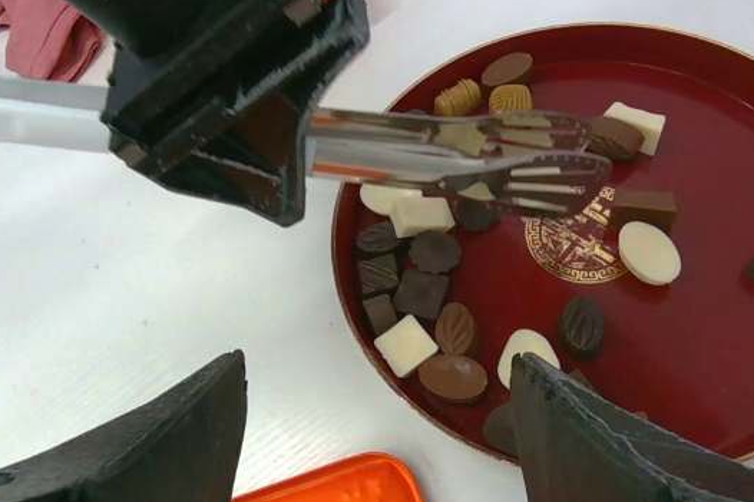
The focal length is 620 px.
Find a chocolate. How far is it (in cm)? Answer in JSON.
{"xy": [450, 372], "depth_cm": 32.9}
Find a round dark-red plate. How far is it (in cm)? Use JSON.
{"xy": [733, 357], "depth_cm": 32.3}
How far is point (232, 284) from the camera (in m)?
0.405
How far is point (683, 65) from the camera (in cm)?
40.6
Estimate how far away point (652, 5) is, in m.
0.448
